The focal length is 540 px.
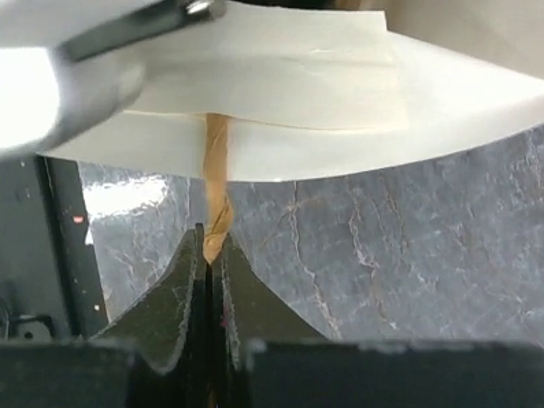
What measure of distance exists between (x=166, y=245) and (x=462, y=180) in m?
0.21

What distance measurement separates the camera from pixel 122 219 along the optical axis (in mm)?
355

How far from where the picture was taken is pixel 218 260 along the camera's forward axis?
4.92 inches

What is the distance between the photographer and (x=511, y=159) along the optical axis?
0.38 metres

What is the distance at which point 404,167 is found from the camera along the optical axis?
370mm

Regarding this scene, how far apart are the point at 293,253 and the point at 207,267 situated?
0.25 m

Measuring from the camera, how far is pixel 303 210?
36.8 cm

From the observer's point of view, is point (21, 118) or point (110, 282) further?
point (110, 282)

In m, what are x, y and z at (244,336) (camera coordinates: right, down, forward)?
(-0.004, 0.020, 0.083)

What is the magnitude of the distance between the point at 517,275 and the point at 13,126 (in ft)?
1.29

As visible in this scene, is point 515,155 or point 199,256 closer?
point 199,256

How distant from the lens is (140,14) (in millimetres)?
61

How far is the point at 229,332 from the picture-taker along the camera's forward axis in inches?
3.40

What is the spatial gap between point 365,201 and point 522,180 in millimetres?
109

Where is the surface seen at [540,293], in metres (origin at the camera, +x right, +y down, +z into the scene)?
(0.188, 0.063, 0.399)

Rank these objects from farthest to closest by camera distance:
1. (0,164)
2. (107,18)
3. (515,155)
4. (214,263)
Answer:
1. (515,155)
2. (0,164)
3. (214,263)
4. (107,18)

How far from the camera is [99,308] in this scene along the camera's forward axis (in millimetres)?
371

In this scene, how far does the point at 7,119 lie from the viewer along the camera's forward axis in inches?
2.32

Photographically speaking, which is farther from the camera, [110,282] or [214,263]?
[110,282]

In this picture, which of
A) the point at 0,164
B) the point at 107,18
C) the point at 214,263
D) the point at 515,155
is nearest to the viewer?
the point at 107,18

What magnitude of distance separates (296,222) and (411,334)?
11.7cm

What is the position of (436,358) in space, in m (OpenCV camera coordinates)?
(0.010, 0.010, 0.036)
